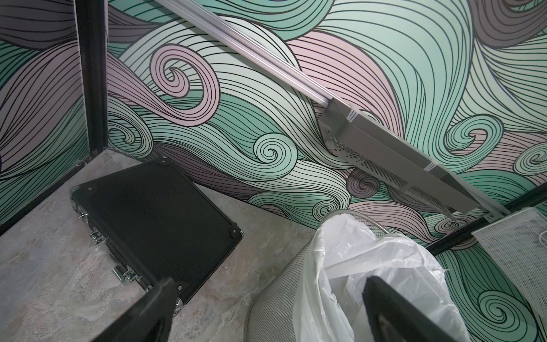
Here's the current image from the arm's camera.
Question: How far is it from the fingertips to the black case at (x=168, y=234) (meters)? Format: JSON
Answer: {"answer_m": 0.367}

